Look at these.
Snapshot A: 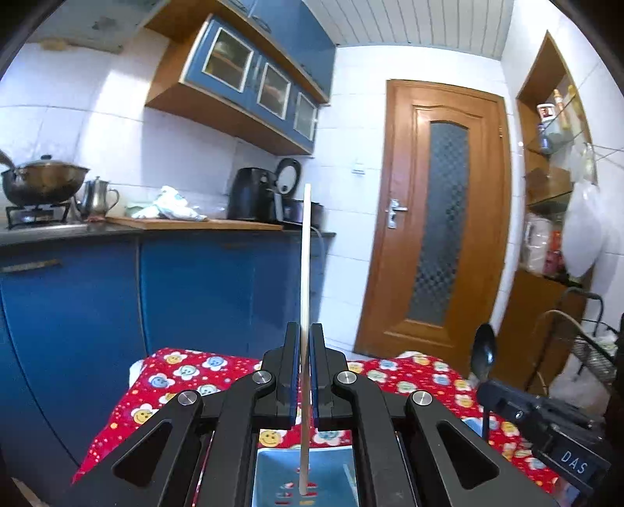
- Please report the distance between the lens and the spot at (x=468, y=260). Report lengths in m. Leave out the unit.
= 1.20
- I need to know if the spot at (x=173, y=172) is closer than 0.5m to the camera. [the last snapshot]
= No.
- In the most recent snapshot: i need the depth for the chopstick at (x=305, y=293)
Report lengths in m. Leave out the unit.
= 0.13
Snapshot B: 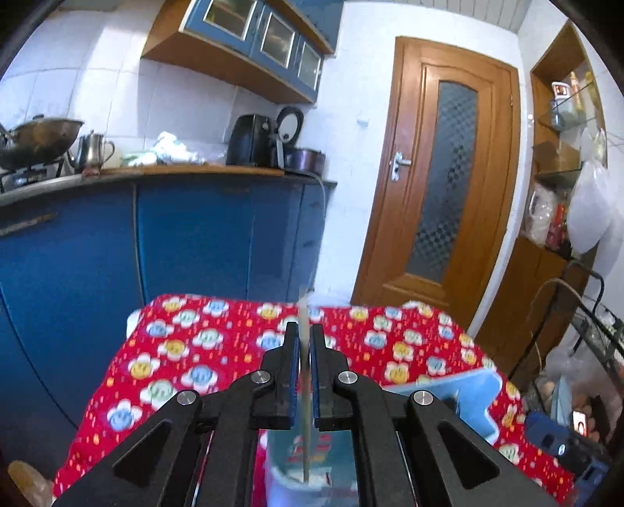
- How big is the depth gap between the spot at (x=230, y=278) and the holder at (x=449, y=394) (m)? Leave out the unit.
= 0.71
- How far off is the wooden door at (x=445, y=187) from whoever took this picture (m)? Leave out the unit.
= 1.18
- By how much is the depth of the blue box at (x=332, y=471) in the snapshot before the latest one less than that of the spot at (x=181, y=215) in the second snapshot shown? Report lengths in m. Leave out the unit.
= 0.44
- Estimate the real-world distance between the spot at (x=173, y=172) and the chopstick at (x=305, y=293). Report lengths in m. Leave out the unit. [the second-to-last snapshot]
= 1.15
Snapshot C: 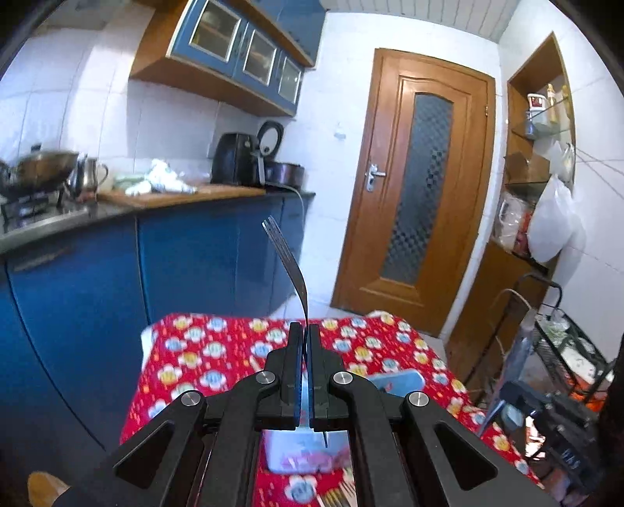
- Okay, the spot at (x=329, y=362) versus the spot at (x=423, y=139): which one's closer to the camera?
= spot at (x=329, y=362)
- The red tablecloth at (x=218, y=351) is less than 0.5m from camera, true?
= Yes.
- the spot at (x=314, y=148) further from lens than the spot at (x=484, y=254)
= Yes.
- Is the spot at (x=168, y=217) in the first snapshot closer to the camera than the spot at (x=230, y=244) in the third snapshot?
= Yes.
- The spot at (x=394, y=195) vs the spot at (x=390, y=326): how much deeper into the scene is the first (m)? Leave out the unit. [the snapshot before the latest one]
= 0.93
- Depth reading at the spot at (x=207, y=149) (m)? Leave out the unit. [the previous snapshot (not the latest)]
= 1.09
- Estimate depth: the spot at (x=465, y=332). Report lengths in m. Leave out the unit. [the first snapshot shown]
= 1.24
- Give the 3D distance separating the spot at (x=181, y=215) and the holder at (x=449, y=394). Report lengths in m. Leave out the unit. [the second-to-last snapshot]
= 0.66
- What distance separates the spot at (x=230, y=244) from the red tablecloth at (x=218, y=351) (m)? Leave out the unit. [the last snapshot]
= 0.60
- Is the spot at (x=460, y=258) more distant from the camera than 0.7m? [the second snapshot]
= Yes.
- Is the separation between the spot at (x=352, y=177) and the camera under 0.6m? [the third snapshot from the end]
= No.
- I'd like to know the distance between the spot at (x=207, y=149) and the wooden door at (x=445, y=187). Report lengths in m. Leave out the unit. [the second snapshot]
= 1.34
